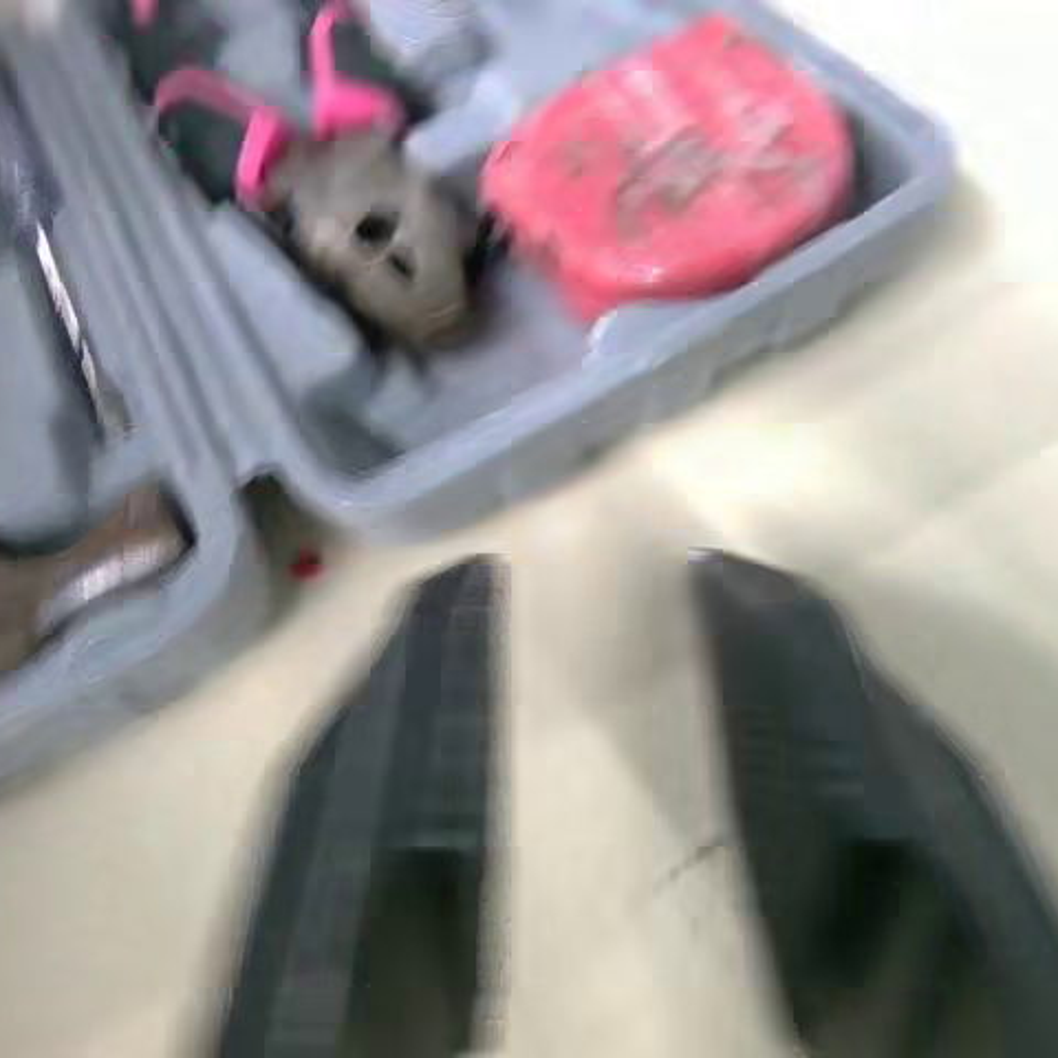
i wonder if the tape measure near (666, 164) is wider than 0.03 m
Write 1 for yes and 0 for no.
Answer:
1
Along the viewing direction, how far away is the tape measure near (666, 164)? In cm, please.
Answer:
15.1 cm
